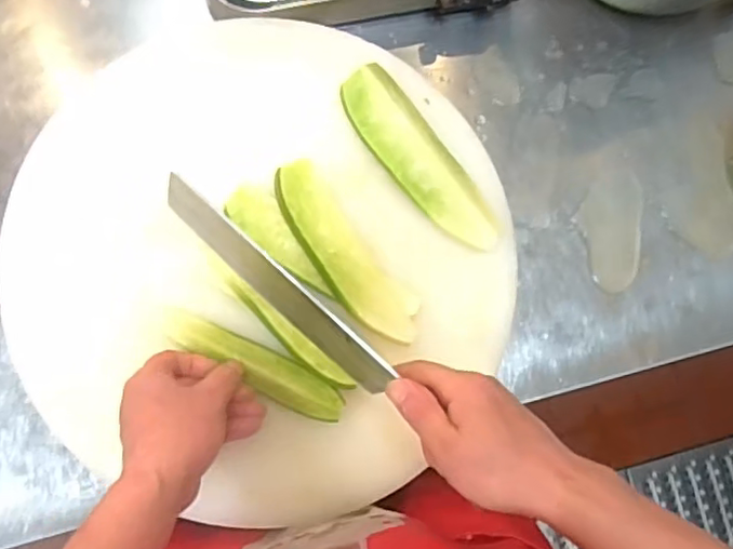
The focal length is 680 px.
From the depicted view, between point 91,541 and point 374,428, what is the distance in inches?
8.94

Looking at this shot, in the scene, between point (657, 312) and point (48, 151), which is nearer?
point (48, 151)

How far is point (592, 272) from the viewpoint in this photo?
64.7 cm

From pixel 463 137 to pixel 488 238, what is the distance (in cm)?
9.4

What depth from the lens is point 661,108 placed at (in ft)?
2.219

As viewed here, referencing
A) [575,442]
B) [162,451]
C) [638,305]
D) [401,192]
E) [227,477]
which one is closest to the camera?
[162,451]

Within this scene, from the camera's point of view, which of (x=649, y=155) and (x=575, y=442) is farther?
(x=575, y=442)

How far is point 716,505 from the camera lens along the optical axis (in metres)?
1.437

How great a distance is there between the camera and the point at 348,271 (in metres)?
0.556

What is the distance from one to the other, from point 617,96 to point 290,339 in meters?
0.412

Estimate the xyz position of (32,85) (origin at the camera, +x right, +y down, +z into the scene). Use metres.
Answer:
(-0.299, -0.169, 0.614)

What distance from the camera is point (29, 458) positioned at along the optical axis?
56.4 centimetres

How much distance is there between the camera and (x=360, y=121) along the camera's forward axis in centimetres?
57.1

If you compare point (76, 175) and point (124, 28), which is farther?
point (124, 28)

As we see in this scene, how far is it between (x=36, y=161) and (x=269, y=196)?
191mm

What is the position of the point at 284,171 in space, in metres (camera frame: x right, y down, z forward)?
(-0.068, -0.086, 0.565)

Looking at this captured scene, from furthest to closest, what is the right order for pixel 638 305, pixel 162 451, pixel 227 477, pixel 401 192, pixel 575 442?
1. pixel 575 442
2. pixel 638 305
3. pixel 401 192
4. pixel 227 477
5. pixel 162 451

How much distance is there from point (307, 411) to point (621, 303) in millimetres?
320

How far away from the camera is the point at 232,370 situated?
516 millimetres

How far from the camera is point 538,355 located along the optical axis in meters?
0.627

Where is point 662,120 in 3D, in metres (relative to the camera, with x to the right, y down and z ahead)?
(0.294, -0.153, 0.675)

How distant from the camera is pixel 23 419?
0.571m

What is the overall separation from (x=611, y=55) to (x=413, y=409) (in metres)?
0.458
